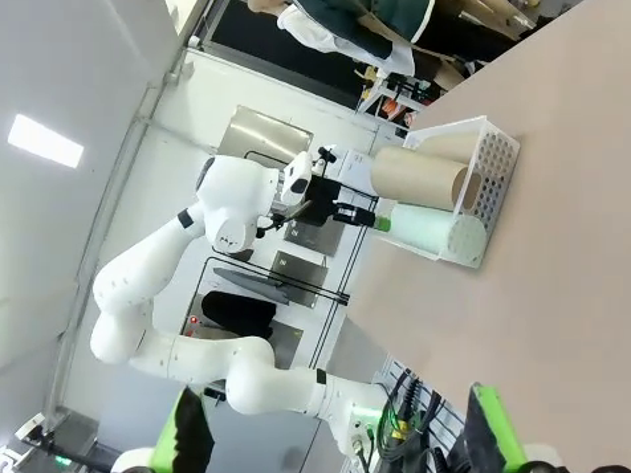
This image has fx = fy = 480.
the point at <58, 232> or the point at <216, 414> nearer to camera point at <58, 232>
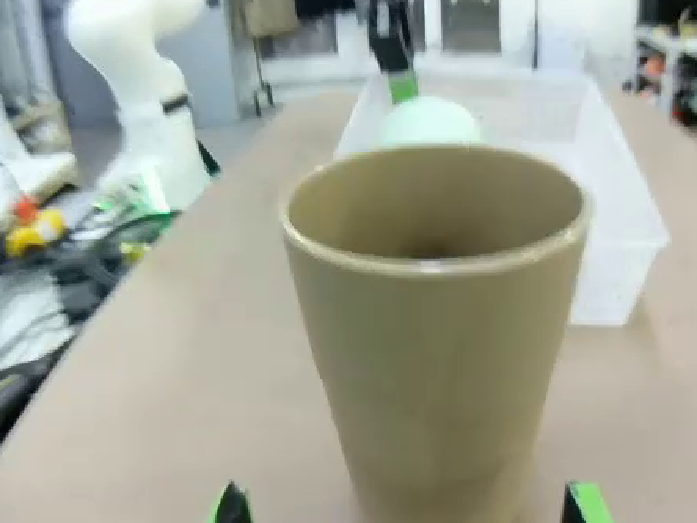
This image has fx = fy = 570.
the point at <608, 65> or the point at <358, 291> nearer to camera point at <358, 291>
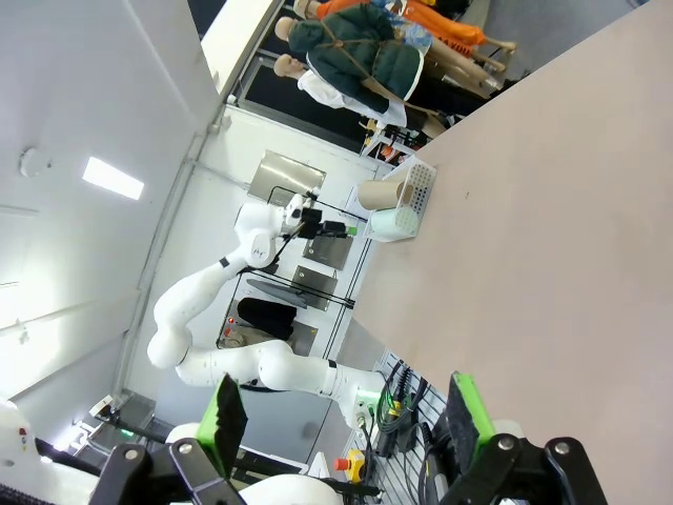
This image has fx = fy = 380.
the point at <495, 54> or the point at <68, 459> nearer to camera point at <68, 459>
